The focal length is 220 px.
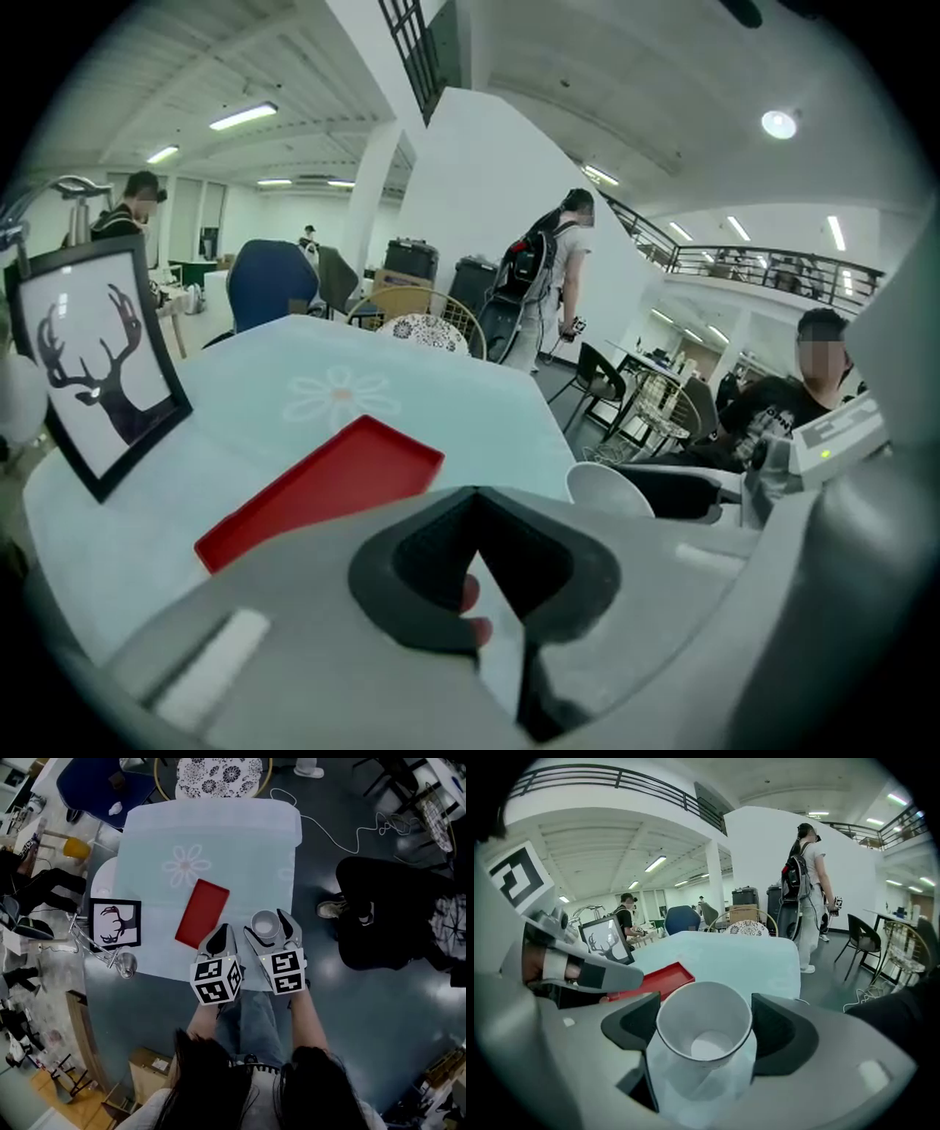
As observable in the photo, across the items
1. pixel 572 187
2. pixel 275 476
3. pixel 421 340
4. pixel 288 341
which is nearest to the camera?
pixel 275 476

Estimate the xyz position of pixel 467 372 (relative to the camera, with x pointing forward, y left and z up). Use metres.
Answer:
(0.443, 0.009, 0.009)

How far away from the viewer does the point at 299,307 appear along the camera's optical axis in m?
0.777

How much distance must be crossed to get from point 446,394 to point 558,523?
29.5 centimetres

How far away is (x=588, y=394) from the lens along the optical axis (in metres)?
1.538

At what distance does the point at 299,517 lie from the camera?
4.96 inches

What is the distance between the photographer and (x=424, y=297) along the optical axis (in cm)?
217.5

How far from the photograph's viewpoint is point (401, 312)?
2.156m

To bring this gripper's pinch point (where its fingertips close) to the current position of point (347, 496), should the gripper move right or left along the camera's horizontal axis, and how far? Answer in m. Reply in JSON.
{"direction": "left", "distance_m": 0.112}

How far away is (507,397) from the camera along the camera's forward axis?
1.315ft

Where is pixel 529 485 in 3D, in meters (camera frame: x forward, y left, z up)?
(0.230, -0.064, -0.122)

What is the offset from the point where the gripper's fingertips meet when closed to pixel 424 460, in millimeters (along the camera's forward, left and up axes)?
(103, 57, -31)

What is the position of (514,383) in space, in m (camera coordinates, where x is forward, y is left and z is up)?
(0.462, -0.086, -0.012)

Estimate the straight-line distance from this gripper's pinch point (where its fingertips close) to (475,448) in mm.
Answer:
155

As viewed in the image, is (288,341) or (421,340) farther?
(421,340)

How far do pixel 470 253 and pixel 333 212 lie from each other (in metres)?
3.241

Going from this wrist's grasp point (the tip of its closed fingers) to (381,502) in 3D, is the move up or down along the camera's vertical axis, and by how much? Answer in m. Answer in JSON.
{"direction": "down", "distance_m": 0.051}

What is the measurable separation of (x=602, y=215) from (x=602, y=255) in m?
0.591

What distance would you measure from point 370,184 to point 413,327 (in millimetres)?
2075

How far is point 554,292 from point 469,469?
1144 mm

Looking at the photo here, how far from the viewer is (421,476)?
0.199 m

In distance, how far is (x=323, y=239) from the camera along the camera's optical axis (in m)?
3.506

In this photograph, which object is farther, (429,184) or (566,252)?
(429,184)

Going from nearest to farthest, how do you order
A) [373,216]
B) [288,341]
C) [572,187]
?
[288,341], [373,216], [572,187]

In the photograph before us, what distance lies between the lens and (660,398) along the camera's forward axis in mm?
1450

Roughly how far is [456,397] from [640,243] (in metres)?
5.790

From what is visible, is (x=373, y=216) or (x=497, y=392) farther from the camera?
(x=373, y=216)
